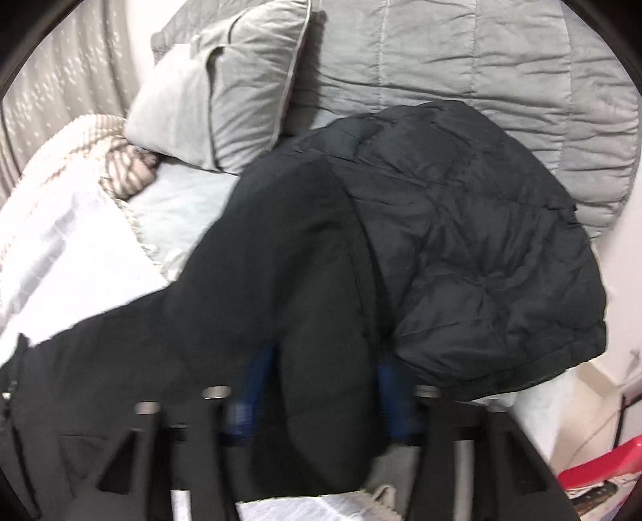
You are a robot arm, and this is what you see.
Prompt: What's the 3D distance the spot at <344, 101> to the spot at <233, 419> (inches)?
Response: approximately 17.6 in

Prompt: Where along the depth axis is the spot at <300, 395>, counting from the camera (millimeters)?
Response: approximately 99 mm

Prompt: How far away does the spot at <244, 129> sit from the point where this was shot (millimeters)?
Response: approximately 351 mm

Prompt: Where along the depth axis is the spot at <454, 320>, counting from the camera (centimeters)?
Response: approximately 10.5 cm

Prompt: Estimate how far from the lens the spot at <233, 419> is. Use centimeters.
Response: approximately 6.5 cm

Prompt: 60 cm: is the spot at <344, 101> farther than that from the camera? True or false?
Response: false

